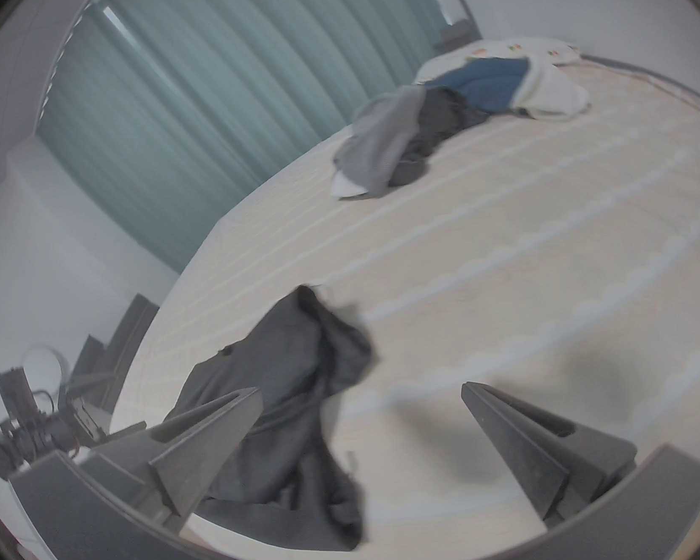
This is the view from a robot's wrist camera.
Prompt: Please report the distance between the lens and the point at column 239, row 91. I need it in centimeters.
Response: 105.7 cm.

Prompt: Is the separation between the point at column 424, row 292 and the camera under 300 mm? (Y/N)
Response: Y.

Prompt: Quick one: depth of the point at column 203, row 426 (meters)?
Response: 0.052 m.

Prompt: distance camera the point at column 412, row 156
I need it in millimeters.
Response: 290 mm.

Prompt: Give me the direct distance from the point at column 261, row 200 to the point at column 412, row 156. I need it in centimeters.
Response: 75.4 cm.

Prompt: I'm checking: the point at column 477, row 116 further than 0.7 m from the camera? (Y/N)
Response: N.

